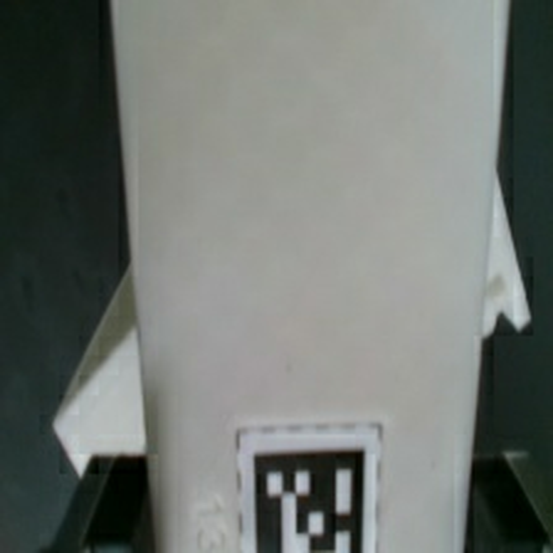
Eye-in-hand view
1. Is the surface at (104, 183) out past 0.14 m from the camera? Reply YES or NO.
YES
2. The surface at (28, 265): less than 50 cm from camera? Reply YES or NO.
YES
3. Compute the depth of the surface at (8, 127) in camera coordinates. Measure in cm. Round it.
~22 cm
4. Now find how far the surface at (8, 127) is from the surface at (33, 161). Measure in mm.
~16 mm
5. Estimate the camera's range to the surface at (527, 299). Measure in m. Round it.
~0.25 m
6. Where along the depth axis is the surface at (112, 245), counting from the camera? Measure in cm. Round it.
~23 cm
